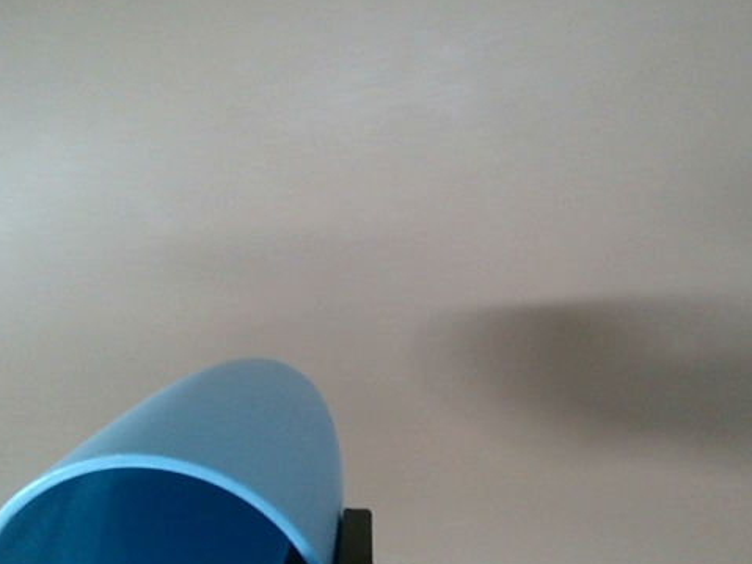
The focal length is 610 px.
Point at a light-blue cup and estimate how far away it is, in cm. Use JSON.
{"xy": [193, 495], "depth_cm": 20.6}
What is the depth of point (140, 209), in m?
0.41
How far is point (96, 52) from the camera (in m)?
0.38
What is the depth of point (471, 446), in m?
0.35
